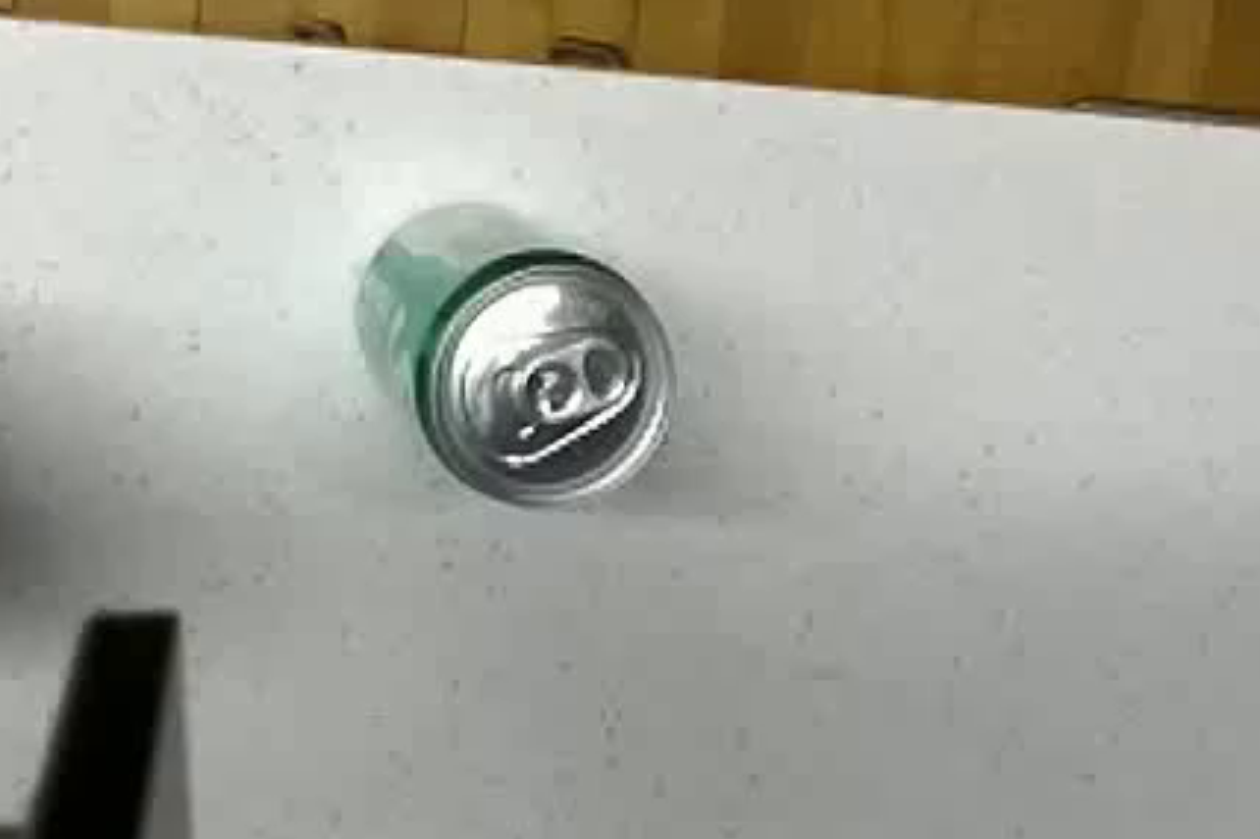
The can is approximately 5.4 cm in width.
